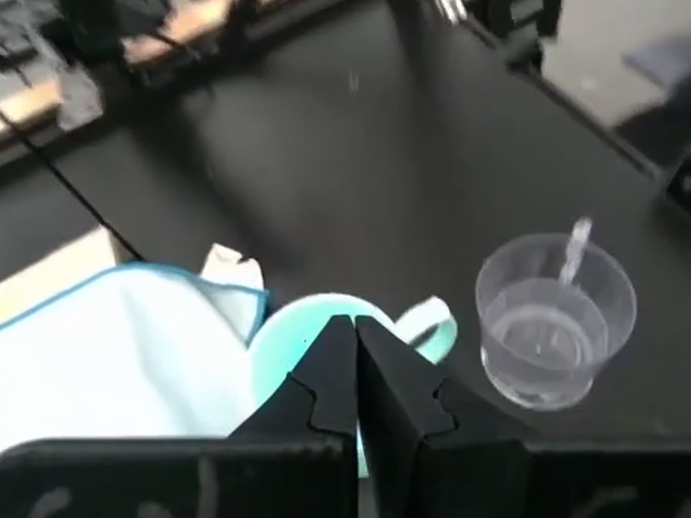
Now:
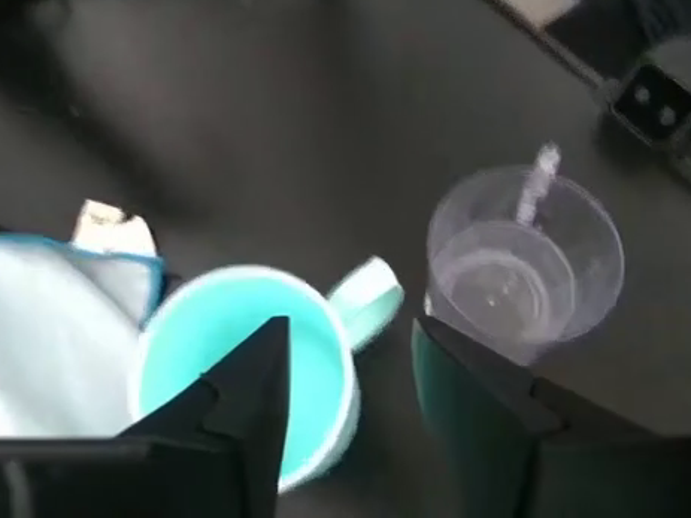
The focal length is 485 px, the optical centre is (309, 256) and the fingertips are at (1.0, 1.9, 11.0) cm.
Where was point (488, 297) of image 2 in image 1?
[537, 345]
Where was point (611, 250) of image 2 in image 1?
[629, 304]
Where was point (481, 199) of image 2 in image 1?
[520, 259]
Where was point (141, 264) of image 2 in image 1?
[250, 295]
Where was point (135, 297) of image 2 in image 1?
[243, 320]
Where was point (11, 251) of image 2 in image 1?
[157, 277]
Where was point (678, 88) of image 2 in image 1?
out of view
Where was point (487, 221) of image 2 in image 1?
[535, 279]
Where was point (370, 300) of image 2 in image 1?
[425, 331]
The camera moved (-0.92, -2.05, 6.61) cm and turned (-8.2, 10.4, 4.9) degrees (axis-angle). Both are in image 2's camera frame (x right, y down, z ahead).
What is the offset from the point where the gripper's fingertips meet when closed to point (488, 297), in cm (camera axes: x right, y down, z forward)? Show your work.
In image 1: (537, 345)
Lens distortion: small
Without the rotation = (537, 345) rotated by (8.2, -10.4, -4.9) degrees = (438, 257)
Parallax in x = 438 - 488 = -50 px
Pixels from centre = 438 - 309 = 129 px
Depth = (focal length * move right - pixels from centre * move ahead) / parallax = (485 * (-0.92) - 129 * 6.61) / (-50) = (-446.2 - 852.69) / (-50) = -1298.89 / (-50) = 26.0 cm
Right of the camera = (x - centre x) * depth / focal length = (488 - 309) * 26.0 / 485 = 9.6 cm
Down from the camera = (y - centre y) * depth / focal length = (297 - 256) * 26.0 / 485 = 2.2 cm
From the fingertips = (right, down, depth) - fingertips = (9.6, 2.2, 26.0) - (1.0, 1.9, 11.0) = (8.6, 0.3, 15.0) cm
Between the fingers? no
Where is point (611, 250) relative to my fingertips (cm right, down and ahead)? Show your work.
In image 1: (629, 304)
Lens distortion: small
Without the rotation = (629, 304) rotated by (8.2, -10.4, -4.9) degrees = (515, 212)
Parallax in x = 515 - 611 = -96 px
Pixels from centre = 515 - 309 = 206 px
Depth = (focal length * move right - pixels from centre * move ahead) / parallax = (485 * (-0.92) - 206 * 6.61) / (-96) = (-446.2 - 1361.66) / (-96) = -1807.86 / (-96) = 18.8 cm
Right of the camera = (x - centre x) * depth / focal length = (611 - 309) * 18.8 / 485 = 11.7 cm
Down from the camera = (y - centre y) * depth / focal length = (250 - 256) * 18.8 / 485 = -0.2 cm
From the fingertips = (right, down, depth) - fingertips = (11.7, -0.2, 18.8) - (1.0, 1.9, 11.0) = (10.7, -2.1, 7.8) cm
Between the fingers? no
